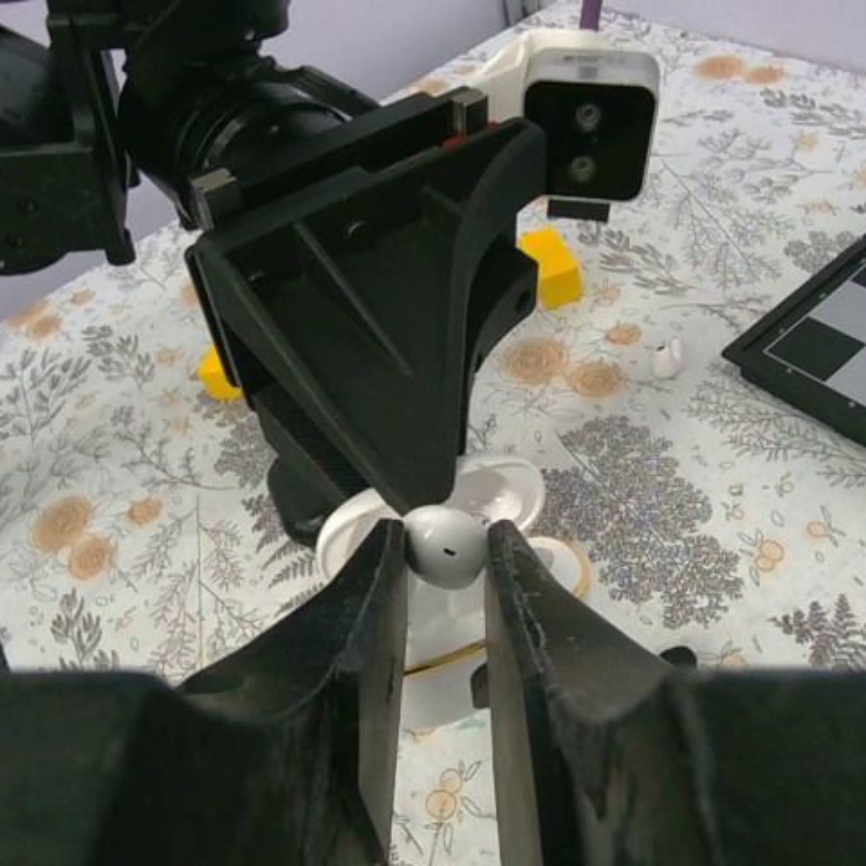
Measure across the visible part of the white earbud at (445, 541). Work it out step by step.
Actual size ≈ 1.6 cm
Endpoints: (445, 507), (445, 589)
Size in pixels = 589 − 507 = 82 px
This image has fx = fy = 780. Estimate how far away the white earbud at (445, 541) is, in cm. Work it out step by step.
Depth = focal length × actual size ÷ size in pixels = 780 × 1.6 ÷ 82 = 15.2 cm
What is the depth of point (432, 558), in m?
0.14
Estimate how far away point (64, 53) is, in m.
0.22
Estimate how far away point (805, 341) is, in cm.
40.7
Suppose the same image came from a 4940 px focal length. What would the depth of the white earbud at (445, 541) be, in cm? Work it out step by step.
Depth = focal length × actual size ÷ size in pixels = 4940 × 1.6 ÷ 82 = 96.4 cm
